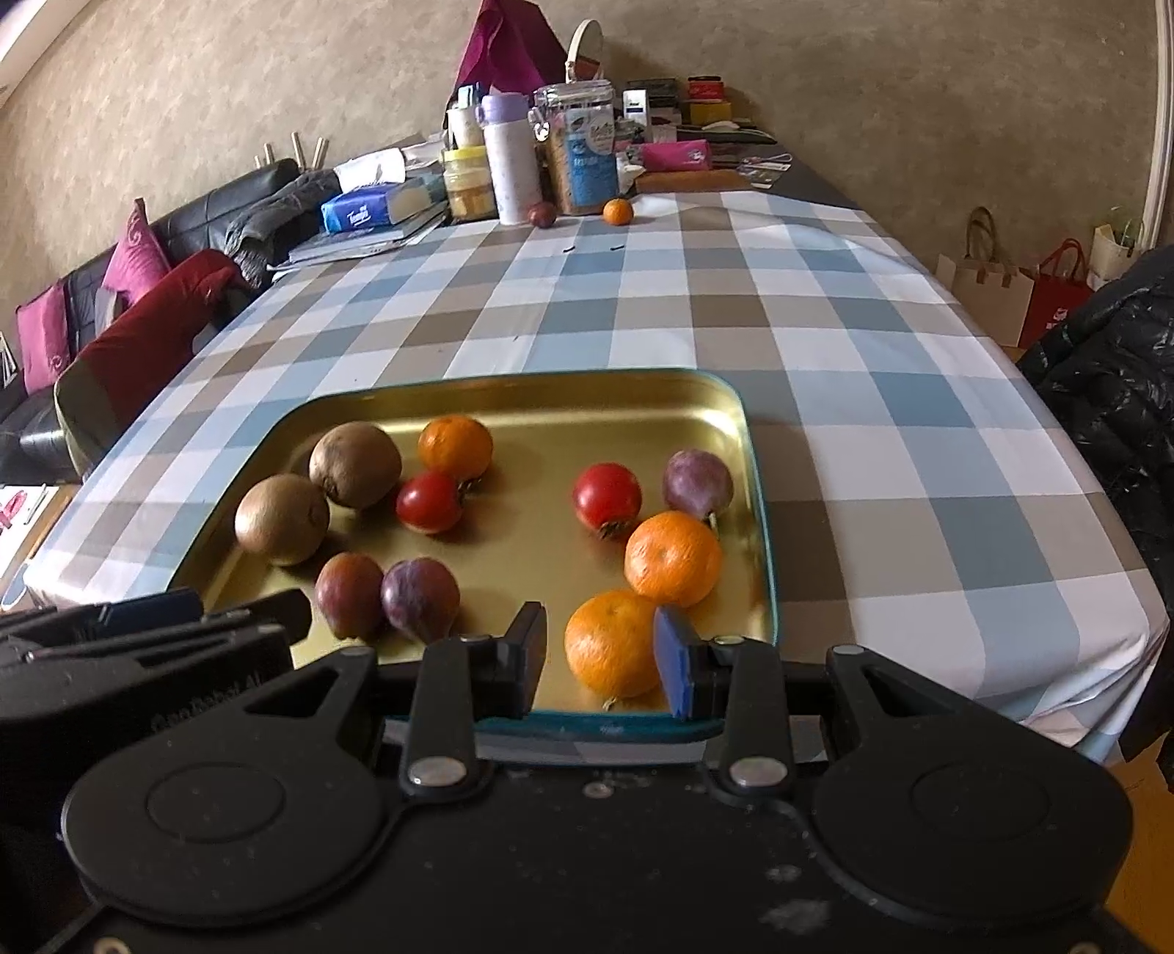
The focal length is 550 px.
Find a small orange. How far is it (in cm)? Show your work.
Pixel: (454, 445)
Endpoints: (423, 430), (489, 462)
Span in the image = √((489 - 423)² + (462 - 430)²) = 73 px
True span ≈ 4.1 cm
Depth = focal length · true span / span in the image = 550 · 4.1 / 73 = 30.9 cm
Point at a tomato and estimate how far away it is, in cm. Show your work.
Pixel: (609, 498)
Endpoints: (599, 464), (616, 535)
Span in the image = √((616 - 599)² + (535 - 464)²) = 73 px
True span ≈ 3.5 cm
Depth = focal length · true span / span in the image = 550 · 3.5 / 73 = 26.4 cm
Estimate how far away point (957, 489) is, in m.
0.265
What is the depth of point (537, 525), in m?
0.281
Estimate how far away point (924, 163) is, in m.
1.398
